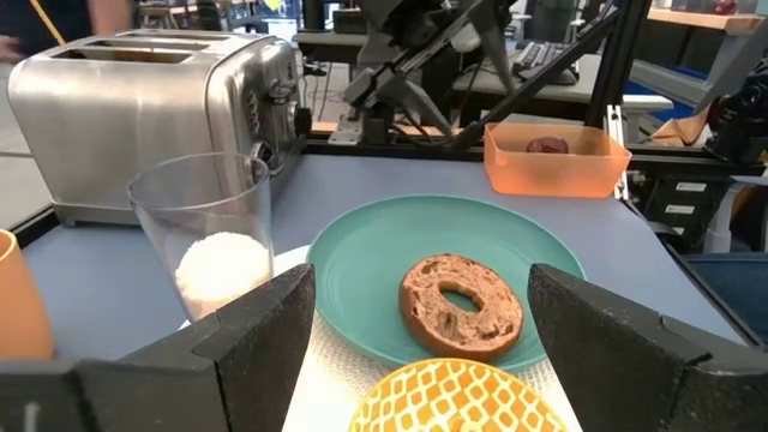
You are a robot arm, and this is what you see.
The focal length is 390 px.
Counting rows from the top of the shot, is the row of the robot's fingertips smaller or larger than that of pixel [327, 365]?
smaller
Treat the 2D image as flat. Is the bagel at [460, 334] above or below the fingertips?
below
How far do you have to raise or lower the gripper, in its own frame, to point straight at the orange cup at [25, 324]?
down by 107 mm
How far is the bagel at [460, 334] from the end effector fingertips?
about 214 mm
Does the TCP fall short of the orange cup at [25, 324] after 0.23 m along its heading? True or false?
false
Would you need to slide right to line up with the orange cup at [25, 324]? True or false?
false
